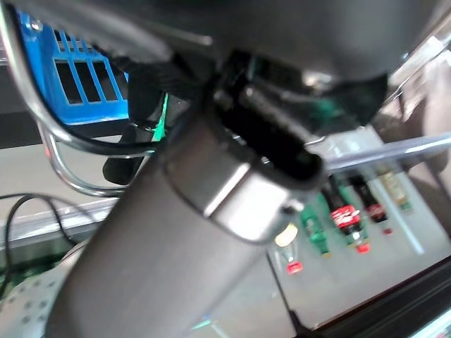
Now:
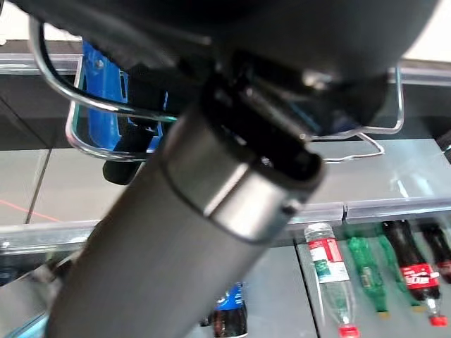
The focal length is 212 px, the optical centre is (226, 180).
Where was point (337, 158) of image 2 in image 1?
hidden
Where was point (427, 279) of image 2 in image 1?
[350, 218]
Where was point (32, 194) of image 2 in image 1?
out of view
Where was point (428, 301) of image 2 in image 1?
[353, 234]
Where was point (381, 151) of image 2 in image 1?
hidden
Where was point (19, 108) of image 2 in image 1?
out of view
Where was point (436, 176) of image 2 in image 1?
[361, 138]
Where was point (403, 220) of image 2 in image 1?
[330, 175]
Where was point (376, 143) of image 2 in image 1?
hidden
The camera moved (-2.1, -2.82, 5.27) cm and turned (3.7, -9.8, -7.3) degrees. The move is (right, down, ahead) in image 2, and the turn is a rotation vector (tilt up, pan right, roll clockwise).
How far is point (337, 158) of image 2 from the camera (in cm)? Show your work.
Same point in image 1: hidden, so can't triangulate
Estimated depth ≈ 86.9 cm
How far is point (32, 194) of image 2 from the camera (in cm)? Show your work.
Same point in image 1: out of view, so can't triangulate
Estimated depth ≈ 66.1 cm
